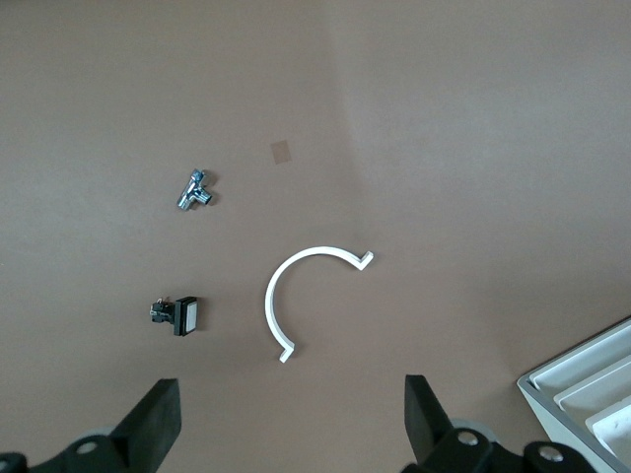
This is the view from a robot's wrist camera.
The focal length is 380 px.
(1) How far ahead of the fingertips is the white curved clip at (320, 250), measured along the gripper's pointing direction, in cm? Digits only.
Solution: 37.2
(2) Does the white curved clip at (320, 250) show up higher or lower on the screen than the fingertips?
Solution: higher
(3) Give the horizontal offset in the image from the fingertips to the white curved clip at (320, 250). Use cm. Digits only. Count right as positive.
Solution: 1.3
